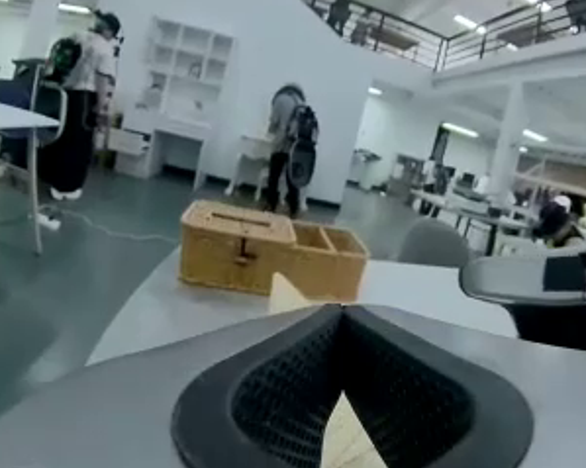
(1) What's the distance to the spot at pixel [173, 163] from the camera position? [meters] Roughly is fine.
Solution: 3.8
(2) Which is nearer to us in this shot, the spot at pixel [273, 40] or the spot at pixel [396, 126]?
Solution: spot at pixel [273, 40]
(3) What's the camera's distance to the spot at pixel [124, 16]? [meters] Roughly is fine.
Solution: 2.9
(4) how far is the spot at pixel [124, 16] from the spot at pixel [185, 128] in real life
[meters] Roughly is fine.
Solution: 1.8
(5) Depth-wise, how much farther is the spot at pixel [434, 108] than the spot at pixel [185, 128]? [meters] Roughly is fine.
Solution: 2.9
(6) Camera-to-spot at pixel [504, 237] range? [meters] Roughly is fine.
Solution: 3.3
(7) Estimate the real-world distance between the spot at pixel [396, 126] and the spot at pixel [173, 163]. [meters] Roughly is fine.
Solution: 4.9
